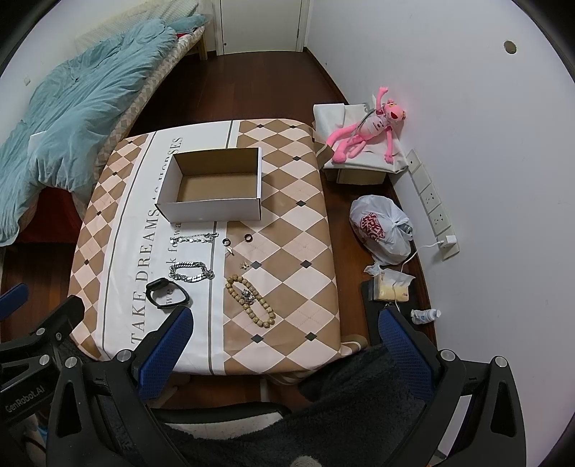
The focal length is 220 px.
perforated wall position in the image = Perforated wall not found.
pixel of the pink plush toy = (370, 129)
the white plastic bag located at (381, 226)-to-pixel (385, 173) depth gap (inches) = 6.2
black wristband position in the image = (166, 293)
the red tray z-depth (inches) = No red tray visible.
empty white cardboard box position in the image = (212, 190)
